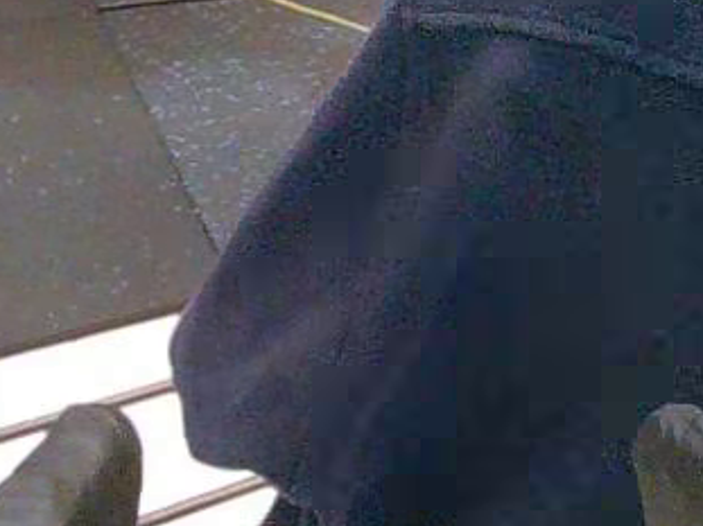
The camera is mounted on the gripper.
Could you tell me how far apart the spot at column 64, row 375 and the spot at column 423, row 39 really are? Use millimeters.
My estimate is 682mm.
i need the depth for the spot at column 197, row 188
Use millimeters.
Roughly 953mm.
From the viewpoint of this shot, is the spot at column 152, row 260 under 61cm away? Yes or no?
No
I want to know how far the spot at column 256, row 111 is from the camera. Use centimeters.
I'd estimate 103.4cm.
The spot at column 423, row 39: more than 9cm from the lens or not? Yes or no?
Yes
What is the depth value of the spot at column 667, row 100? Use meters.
Maybe 0.177m.
